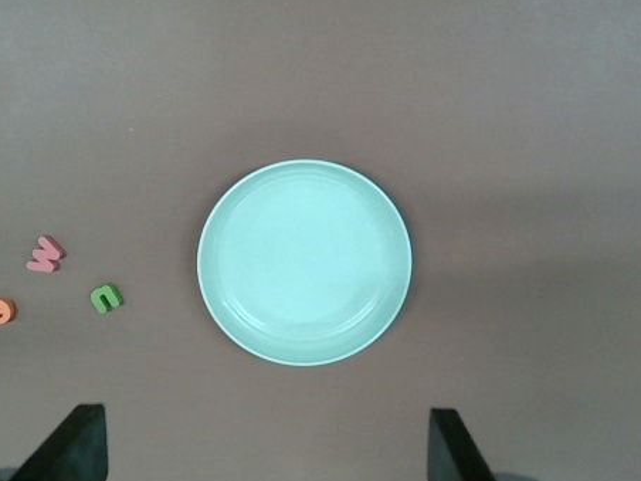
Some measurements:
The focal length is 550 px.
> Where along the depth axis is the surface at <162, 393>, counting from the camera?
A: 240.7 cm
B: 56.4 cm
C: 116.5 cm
B
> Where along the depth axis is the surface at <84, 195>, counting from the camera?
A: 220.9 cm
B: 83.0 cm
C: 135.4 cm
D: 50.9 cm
D
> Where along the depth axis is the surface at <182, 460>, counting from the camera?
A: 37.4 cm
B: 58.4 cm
B
